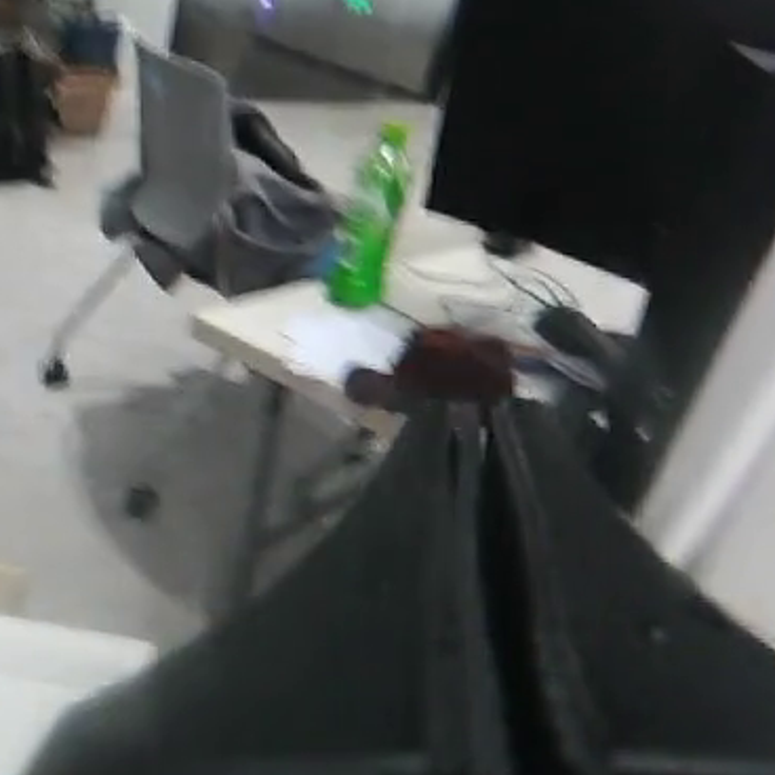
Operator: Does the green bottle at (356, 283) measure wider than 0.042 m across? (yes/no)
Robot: yes
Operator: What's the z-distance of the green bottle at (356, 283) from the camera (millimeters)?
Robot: Around 1203 mm.
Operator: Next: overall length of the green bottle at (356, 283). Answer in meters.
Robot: About 0.22 m, I think.
